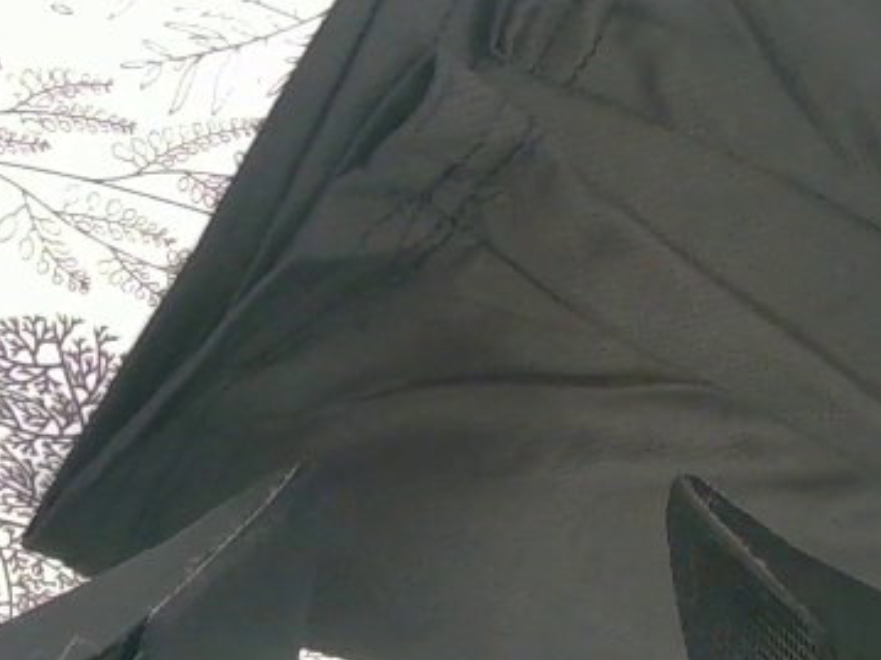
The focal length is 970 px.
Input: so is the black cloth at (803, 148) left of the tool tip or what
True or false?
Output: False.
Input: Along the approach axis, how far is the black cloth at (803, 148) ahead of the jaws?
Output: Roughly 63 millimeters.
